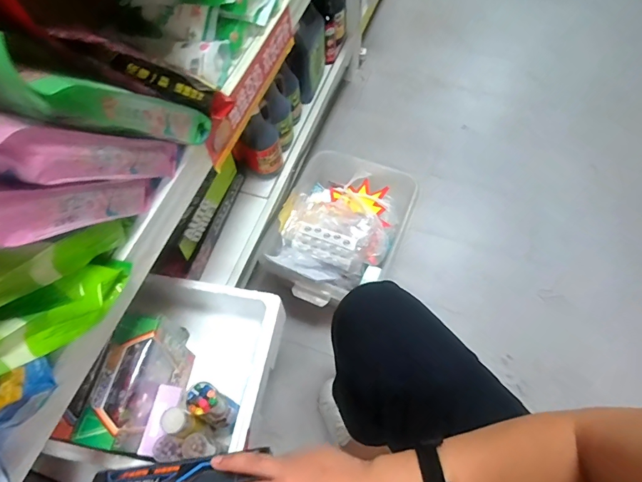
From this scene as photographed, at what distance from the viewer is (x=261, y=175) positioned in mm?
991

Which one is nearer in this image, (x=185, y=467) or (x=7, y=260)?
(x=7, y=260)

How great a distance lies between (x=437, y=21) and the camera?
145.7 cm

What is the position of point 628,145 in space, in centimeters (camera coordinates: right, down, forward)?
(90.5, -28.3, 120.9)

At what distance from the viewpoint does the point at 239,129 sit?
0.680 metres

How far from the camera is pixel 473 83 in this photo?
4.311ft

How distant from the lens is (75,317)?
41.4 centimetres

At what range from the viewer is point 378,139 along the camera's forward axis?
4.177 ft

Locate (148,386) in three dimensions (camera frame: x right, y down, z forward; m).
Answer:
(-0.266, 0.225, 0.633)

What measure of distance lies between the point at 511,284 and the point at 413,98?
26.40 inches

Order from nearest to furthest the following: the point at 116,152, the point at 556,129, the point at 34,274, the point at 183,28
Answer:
1. the point at 34,274
2. the point at 116,152
3. the point at 183,28
4. the point at 556,129

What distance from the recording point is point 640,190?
113.9 centimetres

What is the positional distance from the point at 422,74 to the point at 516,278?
763 millimetres

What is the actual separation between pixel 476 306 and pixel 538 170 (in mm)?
512

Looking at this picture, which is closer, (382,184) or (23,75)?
(23,75)

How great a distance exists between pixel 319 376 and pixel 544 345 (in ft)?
1.698

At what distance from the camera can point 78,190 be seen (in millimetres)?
390

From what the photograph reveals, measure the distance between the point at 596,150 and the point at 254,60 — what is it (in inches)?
42.93

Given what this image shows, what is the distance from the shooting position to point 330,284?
2.830 ft

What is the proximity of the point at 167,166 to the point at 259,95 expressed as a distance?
0.257m

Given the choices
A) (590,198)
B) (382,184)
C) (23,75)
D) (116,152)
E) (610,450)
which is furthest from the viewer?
(590,198)

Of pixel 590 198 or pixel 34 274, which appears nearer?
pixel 34 274

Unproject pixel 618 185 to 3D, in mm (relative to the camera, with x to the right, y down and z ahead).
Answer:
(841, -157, 1162)
